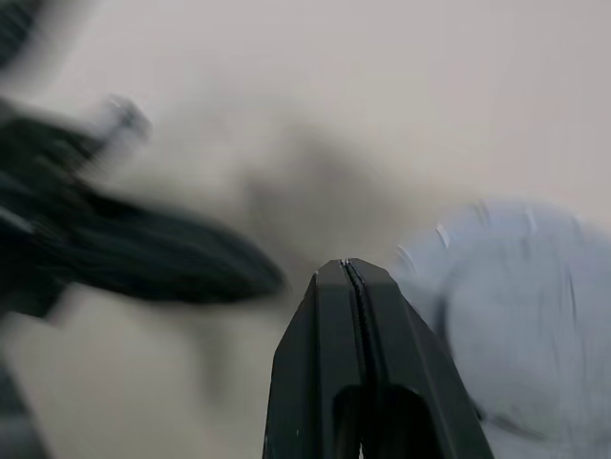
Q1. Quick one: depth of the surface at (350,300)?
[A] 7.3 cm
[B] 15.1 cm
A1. A

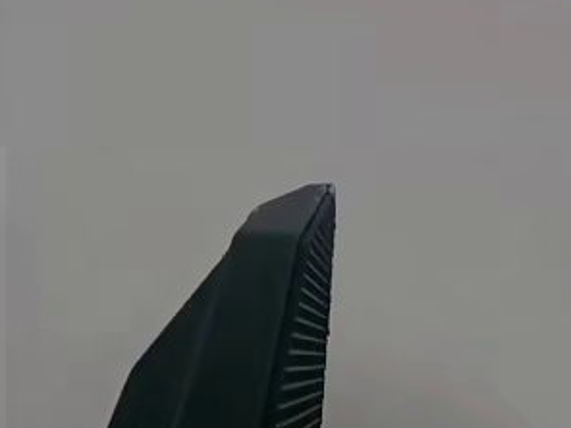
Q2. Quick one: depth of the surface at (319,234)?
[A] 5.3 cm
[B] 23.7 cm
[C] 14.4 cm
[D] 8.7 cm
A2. D

